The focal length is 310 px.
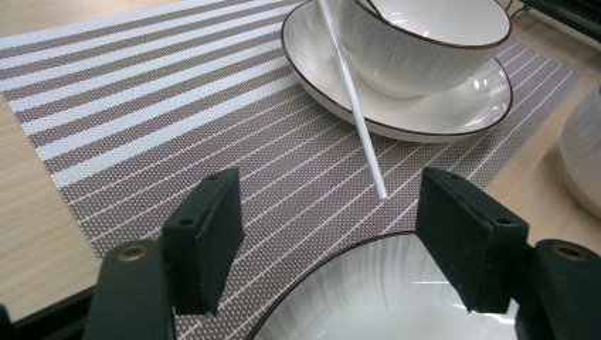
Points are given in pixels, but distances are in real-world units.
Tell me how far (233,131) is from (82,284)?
11.5cm

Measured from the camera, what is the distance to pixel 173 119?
7.93 inches

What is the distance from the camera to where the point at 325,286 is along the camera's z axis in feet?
0.39

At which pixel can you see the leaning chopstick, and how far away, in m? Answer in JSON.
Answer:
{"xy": [355, 106], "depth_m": 0.180}

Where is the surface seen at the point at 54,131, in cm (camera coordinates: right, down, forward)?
(-14.7, -2.3, 18.2)

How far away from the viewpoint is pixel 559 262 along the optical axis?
2.39 inches

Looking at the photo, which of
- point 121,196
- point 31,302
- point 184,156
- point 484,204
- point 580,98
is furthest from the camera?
point 580,98

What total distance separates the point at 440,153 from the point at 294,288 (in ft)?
0.54

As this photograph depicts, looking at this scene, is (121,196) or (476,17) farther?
(476,17)

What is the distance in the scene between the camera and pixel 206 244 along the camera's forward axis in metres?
0.07

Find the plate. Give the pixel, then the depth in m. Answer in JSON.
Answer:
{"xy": [383, 298], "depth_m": 0.134}

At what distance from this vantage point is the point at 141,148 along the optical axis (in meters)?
0.18

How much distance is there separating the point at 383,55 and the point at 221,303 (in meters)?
0.16

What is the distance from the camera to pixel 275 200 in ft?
0.58

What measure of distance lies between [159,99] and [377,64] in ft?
0.48

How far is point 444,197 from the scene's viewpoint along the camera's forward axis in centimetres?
8.6

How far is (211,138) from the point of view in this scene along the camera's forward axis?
0.20m

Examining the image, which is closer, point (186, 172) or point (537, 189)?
point (186, 172)

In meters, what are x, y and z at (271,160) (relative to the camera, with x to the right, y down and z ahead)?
(-0.019, -0.006, 0.195)
